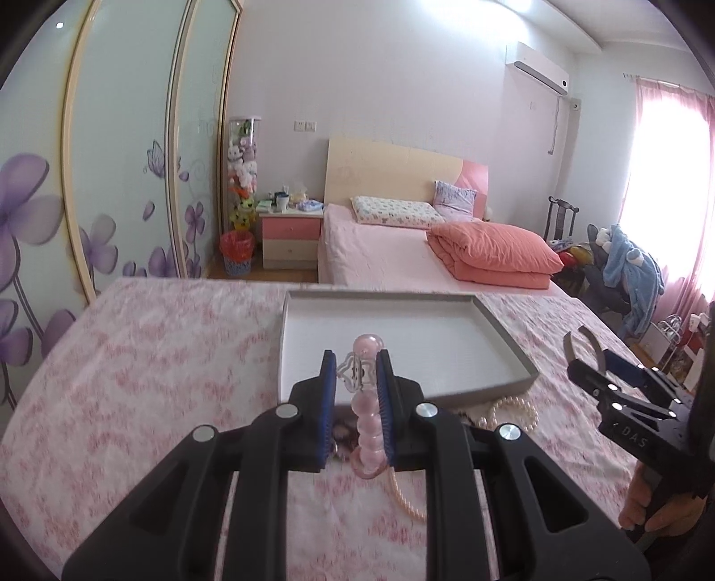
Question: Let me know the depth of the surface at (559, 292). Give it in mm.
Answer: It's 1331 millimetres away.

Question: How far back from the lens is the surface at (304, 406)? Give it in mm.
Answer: Looks like 78 millimetres.

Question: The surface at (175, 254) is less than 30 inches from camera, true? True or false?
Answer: False

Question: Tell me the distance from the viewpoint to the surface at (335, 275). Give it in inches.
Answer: The camera is 49.5 inches from the surface at (335, 275).

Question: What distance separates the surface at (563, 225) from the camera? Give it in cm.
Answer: Depth: 211.0 centimetres.

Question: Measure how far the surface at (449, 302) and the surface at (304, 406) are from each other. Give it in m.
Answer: I'd say 0.425 metres.

